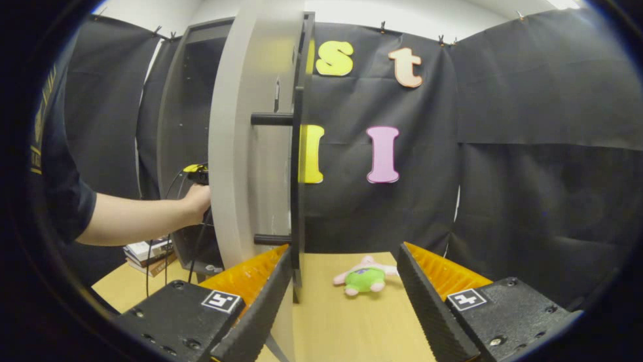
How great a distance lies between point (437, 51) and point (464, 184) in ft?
2.439

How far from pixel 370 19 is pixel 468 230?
1.237 m

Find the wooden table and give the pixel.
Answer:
(346, 331)

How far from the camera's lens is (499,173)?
23.46 inches

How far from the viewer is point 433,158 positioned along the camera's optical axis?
802 millimetres

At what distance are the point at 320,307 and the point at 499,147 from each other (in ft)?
2.932

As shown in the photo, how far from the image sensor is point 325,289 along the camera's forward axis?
23.32 inches

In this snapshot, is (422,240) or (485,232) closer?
(485,232)

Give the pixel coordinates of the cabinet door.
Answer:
(245, 122)

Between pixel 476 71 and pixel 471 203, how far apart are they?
67.6cm

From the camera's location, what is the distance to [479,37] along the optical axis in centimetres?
48.7

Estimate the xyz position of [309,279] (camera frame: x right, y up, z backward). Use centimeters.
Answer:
(-4.9, -38.3, -64.0)

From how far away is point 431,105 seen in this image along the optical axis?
76.2cm

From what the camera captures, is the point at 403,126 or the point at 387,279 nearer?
the point at 387,279

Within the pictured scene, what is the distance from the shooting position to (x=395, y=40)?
0.711 meters

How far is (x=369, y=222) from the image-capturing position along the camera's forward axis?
2.816 feet

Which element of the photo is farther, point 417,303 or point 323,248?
point 323,248

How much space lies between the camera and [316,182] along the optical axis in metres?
0.830

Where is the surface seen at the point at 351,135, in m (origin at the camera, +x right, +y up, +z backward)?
(0.119, 0.202, -0.799)
